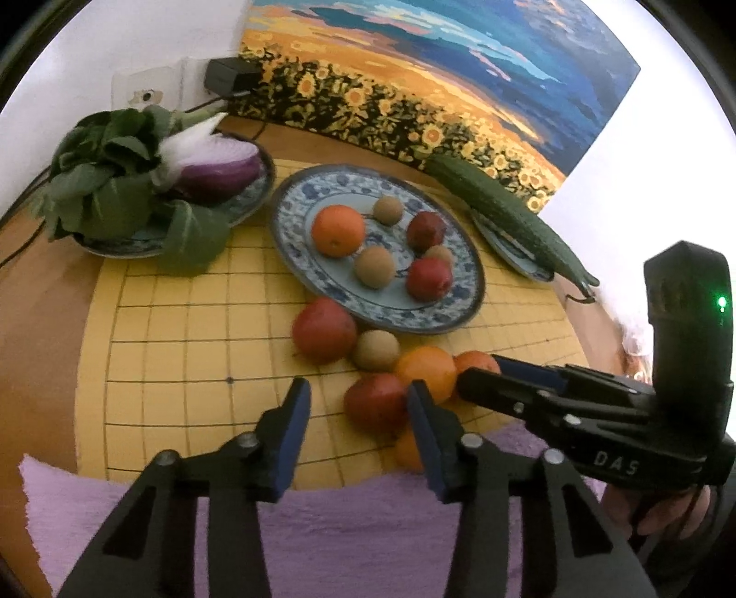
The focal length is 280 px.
Operator: How far is the spot at pixel column 249, row 130 from me, looking through this camera? Measure in mm. Leave out the unit.
Robot: 277
Operator: the spot at pixel column 567, row 401 further than 70 millimeters from cam
(Y/N)
Robot: Y
Operator: How long would a straight line from the spot at pixel column 249, row 130 to the spot at pixel column 269, row 291 be? Measure in mm. Leave out the unit.
Robot: 254
Operator: In the actual world, the spot at pixel column 371, row 553 is how far from the spot at pixel column 567, row 401? Measure in mm. Leave out the unit.
Robot: 113
Operator: Measure the spot at pixel column 466, row 417 to the spot at pixel column 290, row 505, straight line. Measure in mm. Leave out the unit.
Robot: 120
Operator: Find the distance between the spot at pixel column 290, row 505 and the camera. Measure in mm. Leave out the unit.
Robot: 98
